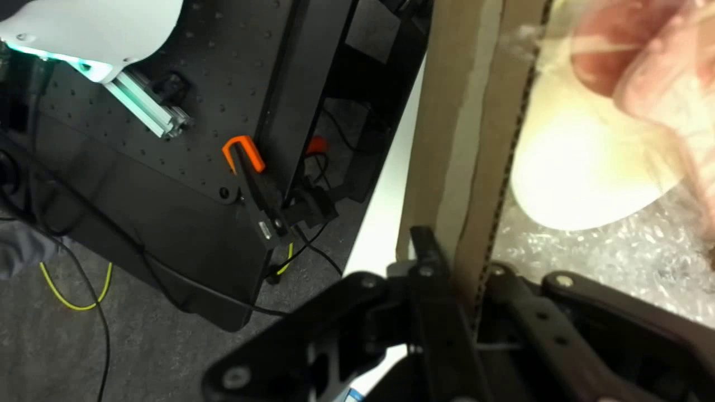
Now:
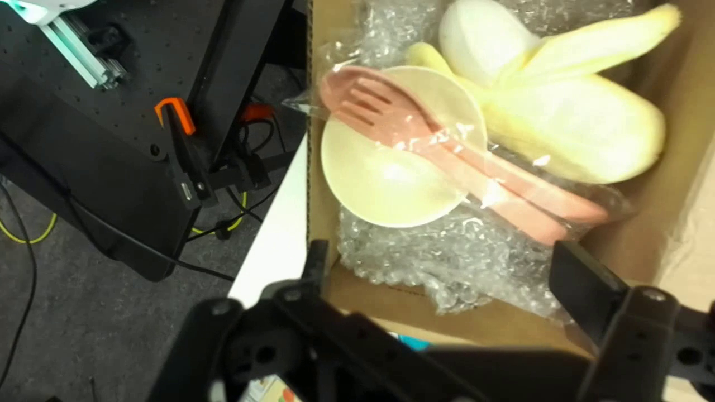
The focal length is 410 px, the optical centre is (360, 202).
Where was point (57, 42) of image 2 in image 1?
[122, 97]
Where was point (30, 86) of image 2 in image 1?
[95, 147]
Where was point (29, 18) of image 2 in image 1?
[94, 77]
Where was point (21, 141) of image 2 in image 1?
[89, 203]
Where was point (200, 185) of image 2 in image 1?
[277, 222]
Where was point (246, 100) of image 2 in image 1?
[311, 129]
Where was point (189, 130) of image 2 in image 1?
[259, 167]
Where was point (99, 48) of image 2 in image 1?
[163, 97]
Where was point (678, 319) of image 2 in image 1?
on the gripper
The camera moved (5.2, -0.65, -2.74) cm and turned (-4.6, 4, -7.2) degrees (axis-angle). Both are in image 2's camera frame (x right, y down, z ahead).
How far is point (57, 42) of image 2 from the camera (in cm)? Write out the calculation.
In image 1: (122, 97)
Lens distortion: small
Corrected for the turn = (122, 97) rotated by (4.6, -4, 7.2) degrees = (93, 22)
Disparity in x = 93 − 57 = 36 px
Pixels from centre = 93 − 360 = -267 px
Depth = (focal length × move right − pixels from centre × move ahead) / disparity = (410 × 5.2 − (-267) × (-2.74)) / 36 = (2132 − 731.58) / 36 = 1400.42 / 36 = 38.9 cm
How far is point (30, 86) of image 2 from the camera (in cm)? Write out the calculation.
In image 1: (95, 147)
Lens distortion: small
Corrected for the turn = (95, 147) rotated by (4.6, -4, 7.2) degrees = (59, 72)
Disparity in x = 59 − 30 = 29 px
Pixels from centre = 59 − 360 = -301 px
Depth = (focal length × move right − pixels from centre × move ahead) / disparity = (410 × 5.2 − (-301) × (-2.74)) / 29 = (2132 − 824.74) / 29 = 1307.26 / 29 = 45.1 cm
